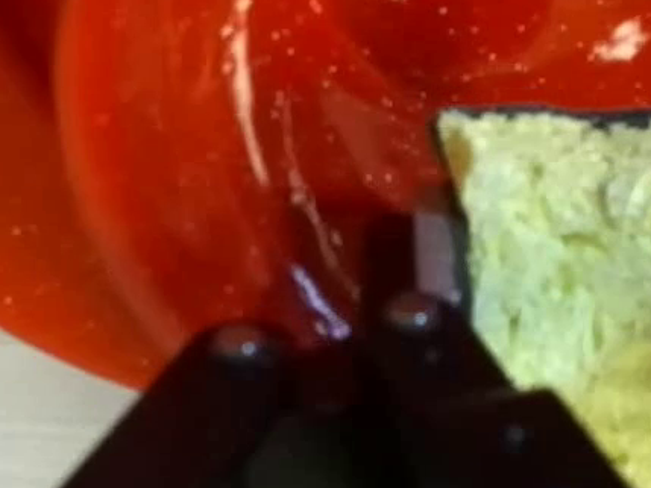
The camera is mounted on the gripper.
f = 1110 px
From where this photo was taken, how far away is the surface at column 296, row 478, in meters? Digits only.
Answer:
0.121
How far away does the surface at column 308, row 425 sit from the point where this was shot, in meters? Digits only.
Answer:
0.119
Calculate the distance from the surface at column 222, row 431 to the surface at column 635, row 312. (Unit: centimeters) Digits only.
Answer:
7.0
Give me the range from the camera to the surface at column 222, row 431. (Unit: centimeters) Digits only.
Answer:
10.9
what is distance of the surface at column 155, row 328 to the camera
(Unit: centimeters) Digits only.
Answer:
16.6
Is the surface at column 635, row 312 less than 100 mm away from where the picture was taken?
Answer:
no
